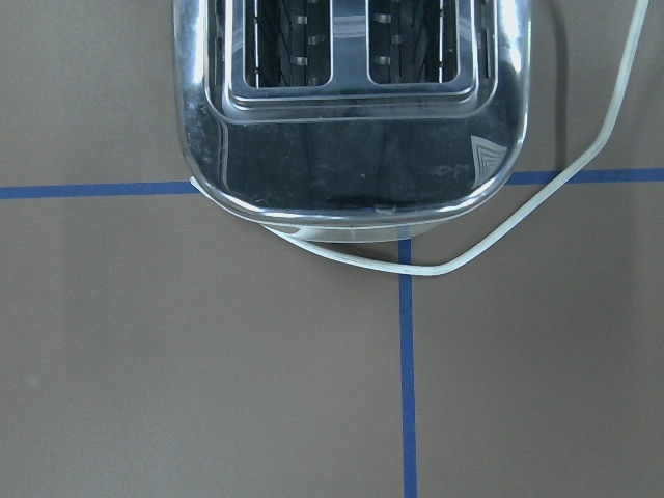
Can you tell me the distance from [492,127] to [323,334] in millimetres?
230

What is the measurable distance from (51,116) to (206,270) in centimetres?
18.6

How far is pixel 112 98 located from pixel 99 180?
69 mm

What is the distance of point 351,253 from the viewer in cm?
38.1

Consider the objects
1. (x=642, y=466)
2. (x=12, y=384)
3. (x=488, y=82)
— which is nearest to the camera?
(x=488, y=82)

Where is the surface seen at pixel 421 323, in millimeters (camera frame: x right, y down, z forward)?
(70, 57, 378)

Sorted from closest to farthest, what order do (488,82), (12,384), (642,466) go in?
(488,82) → (642,466) → (12,384)

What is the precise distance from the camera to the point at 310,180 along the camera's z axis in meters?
0.202

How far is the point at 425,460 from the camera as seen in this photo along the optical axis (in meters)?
0.374

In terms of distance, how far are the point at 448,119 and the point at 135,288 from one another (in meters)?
0.298

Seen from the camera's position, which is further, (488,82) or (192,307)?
(192,307)

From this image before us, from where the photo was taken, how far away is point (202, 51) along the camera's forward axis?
0.679ft

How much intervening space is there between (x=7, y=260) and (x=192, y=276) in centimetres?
15.8

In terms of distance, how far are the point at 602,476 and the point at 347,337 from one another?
221 mm

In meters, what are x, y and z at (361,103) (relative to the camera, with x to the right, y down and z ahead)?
(0.012, -0.062, 0.201)

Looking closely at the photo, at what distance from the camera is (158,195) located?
0.394 metres

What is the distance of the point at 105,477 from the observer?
0.390m

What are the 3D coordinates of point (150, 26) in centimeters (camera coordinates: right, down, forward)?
(-15.0, -18.7, 39.9)

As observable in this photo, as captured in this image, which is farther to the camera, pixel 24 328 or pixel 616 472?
pixel 24 328

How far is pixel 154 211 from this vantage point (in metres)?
0.394

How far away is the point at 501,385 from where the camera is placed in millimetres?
372

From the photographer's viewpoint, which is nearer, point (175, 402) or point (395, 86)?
point (395, 86)

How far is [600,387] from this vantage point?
1.206ft
